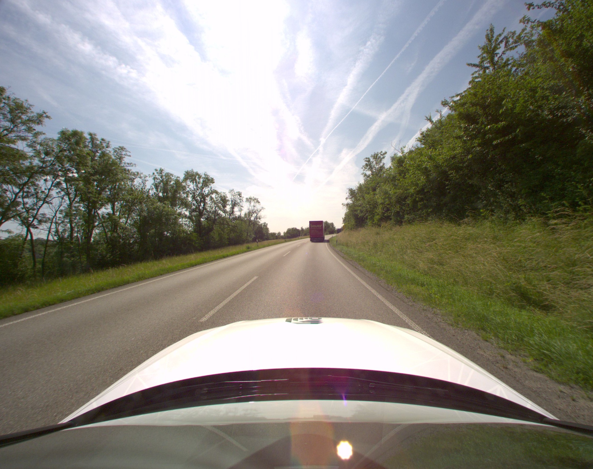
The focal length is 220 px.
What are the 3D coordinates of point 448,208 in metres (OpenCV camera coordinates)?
(7.63, -1.26, 11.42)

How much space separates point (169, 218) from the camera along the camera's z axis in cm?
3390

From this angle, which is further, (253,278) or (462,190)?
(462,190)

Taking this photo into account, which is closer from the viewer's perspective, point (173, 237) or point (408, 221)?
point (408, 221)

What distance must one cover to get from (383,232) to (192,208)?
2067 inches

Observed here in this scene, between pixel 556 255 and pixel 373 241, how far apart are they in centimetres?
1317

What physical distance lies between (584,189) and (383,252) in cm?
872

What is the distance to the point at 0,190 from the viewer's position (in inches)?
711

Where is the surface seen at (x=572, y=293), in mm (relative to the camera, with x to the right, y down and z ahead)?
(4742, 1043, 3865)

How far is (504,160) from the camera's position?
8389mm

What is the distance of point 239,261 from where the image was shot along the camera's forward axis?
13074 millimetres

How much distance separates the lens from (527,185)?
725 centimetres

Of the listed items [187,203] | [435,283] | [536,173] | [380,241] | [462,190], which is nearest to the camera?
[435,283]

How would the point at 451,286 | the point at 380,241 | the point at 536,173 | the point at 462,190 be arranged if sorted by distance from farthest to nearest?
the point at 380,241 → the point at 462,190 → the point at 536,173 → the point at 451,286

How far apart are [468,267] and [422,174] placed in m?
8.46

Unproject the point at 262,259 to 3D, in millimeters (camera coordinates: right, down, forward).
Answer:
(-2392, 1634, 13942)

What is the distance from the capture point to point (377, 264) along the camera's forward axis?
10.4 metres

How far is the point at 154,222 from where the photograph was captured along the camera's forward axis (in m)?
32.9

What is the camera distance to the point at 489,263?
604 centimetres

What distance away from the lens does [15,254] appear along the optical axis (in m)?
18.8

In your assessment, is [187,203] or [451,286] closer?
[451,286]

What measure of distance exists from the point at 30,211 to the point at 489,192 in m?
33.0

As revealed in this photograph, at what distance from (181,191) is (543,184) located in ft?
168
